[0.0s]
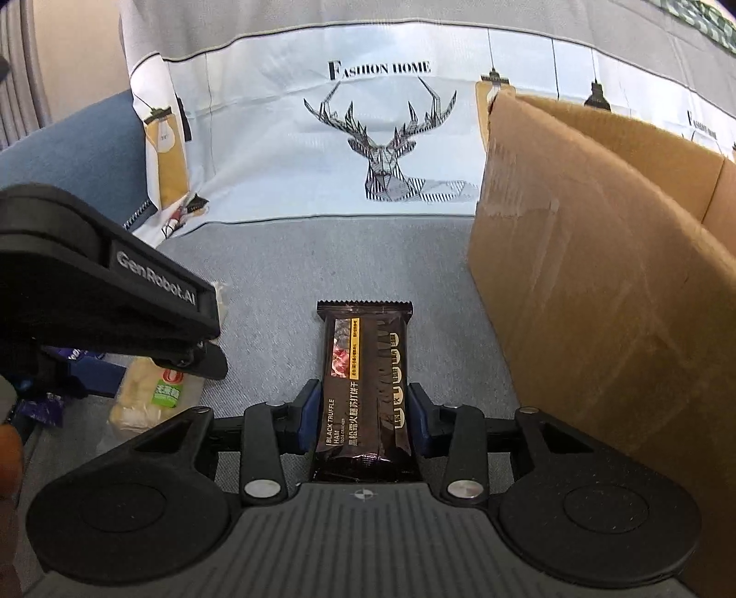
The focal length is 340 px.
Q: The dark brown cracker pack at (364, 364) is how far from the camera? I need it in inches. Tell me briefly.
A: It's roughly 5.7 in from the lens.
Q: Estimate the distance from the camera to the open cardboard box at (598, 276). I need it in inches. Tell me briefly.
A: 3.8 in.
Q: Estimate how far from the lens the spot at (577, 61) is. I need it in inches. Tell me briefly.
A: It's about 12.7 in away.
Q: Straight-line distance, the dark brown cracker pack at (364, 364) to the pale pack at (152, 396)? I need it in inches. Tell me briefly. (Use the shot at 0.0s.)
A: Around 4.0 in.
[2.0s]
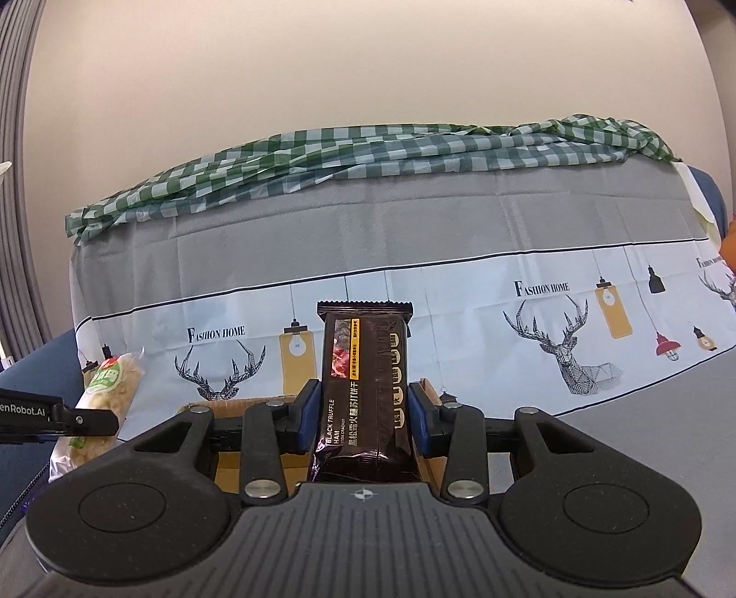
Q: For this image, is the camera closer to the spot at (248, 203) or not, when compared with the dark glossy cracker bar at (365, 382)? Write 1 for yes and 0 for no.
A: 0
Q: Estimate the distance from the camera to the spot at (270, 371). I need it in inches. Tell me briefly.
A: Around 22.6 in.
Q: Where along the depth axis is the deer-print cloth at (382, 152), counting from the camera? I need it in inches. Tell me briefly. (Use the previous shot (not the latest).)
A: The camera is 14.7 in from the deer-print cloth at (382, 152).
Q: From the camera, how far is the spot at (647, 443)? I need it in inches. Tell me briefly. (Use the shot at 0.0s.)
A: 2.7 in or so.
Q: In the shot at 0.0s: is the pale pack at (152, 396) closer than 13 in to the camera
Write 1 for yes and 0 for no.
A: 1
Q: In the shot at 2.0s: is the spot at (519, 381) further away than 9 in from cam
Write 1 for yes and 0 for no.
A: 1
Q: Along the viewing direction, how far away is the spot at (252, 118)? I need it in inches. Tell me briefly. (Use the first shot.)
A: Around 14.3 in.
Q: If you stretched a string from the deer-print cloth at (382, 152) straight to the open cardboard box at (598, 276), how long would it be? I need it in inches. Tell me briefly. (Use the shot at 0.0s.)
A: That's roughly 13.1 in.
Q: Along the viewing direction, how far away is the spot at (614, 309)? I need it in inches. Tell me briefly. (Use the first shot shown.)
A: Maybe 3.5 in.
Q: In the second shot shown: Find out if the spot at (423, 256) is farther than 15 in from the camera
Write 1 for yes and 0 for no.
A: 1
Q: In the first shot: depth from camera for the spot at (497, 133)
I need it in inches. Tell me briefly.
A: Roughly 6.6 in.
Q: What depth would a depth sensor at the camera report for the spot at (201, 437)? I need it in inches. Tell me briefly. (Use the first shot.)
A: Approximately 2.9 in.
